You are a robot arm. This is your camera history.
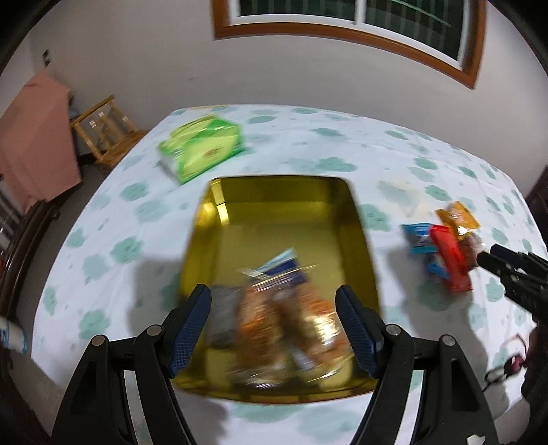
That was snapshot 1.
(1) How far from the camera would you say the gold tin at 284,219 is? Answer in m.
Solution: 0.271 m, roughly.
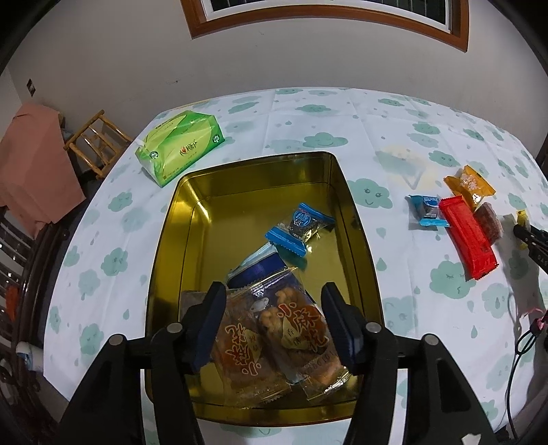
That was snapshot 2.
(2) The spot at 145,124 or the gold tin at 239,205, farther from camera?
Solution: The spot at 145,124 is the farther one.
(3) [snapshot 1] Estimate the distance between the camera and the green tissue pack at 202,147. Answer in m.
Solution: Its depth is about 0.307 m.
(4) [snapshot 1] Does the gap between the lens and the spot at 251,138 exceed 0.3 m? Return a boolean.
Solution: True
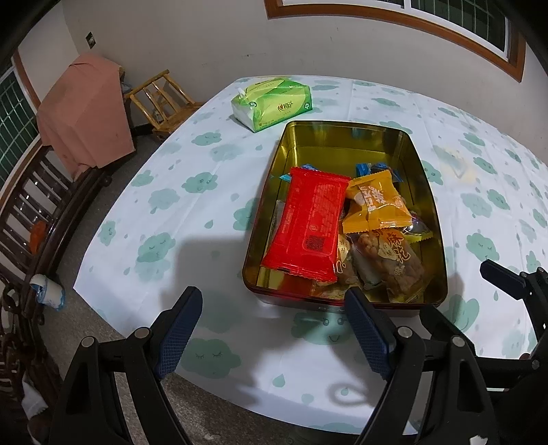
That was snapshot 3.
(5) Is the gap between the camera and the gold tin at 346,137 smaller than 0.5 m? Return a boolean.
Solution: True
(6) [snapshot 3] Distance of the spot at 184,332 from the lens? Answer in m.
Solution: It's roughly 0.084 m from the lens.
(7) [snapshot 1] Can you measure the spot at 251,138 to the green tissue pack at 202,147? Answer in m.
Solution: Roughly 0.124 m.
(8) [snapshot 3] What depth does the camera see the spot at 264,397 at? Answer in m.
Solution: It's about 0.150 m away.
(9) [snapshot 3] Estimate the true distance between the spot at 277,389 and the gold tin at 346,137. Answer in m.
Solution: Just about 0.319 m.
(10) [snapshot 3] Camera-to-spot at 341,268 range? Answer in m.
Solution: The depth is 0.178 m.
